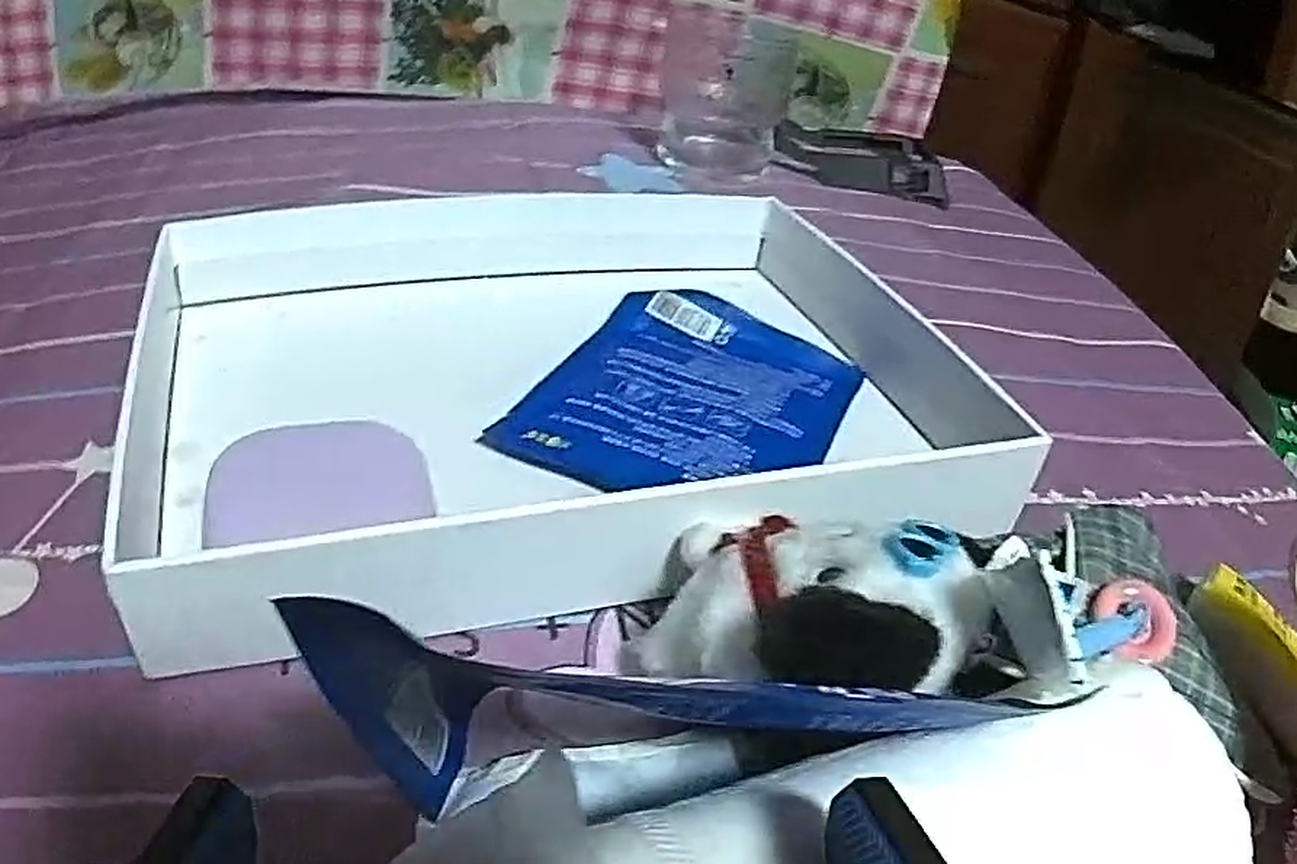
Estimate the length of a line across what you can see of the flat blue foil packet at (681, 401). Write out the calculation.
Actual size ≈ 9.8 cm
Edge pixels: (563, 358), (826, 455)
Size in pixels = √((826 - 563)² + (455 - 358)²) = 280 px
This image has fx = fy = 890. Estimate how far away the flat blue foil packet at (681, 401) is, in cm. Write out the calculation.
Distance = focal length · actual size / size in pixels = 890 · 9.8 / 280 = 31.1 cm
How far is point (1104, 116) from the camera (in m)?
0.577
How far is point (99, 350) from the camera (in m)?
0.316
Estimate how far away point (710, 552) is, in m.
0.210
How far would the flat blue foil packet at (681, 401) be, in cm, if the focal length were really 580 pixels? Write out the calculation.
Distance = focal length · actual size / size in pixels = 580 · 9.8 / 280 = 20.3 cm
